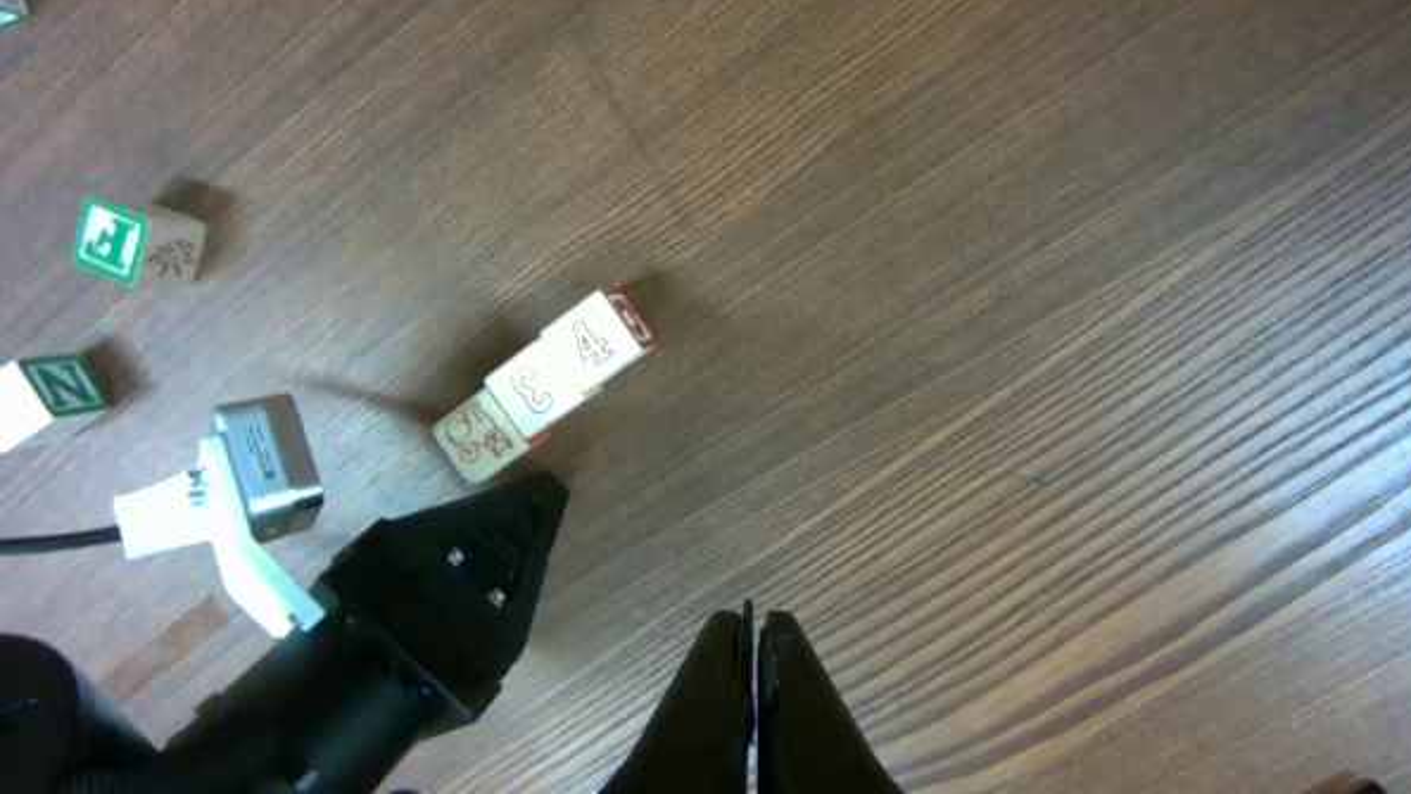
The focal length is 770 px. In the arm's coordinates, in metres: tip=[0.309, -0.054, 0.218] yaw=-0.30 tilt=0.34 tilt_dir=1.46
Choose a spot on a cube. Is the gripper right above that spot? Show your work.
Cube: pixel (55, 400)
Going straight down, the gripper lands at: (792, 394)
Error right in the image ≈ -0.315 m
Error up in the image ≈ -0.004 m
Image right, in the arm's axes = (cos(yaw), sin(yaw)) = (cos(-0.30), sin(-0.30)) = (0.955, -0.296)
Image up, in the arm's axes = (-sin(yaw), cos(yaw)) = (0.296, 0.955)
Move = error right · image right + error up · image up = -0.315 · (0.955, -0.296) + (-0.004) · (0.296, 0.955) = (-0.302, 0.089) m
Target = tip + move = (0.309, -0.054) + (-0.302, 0.089) = (0.007, 0.035) m
Distance to move = √((-0.302)² + 0.089²) = 0.315 m
Lined up (within 0.02 m)? 0.315 ≥ 0.02, so no
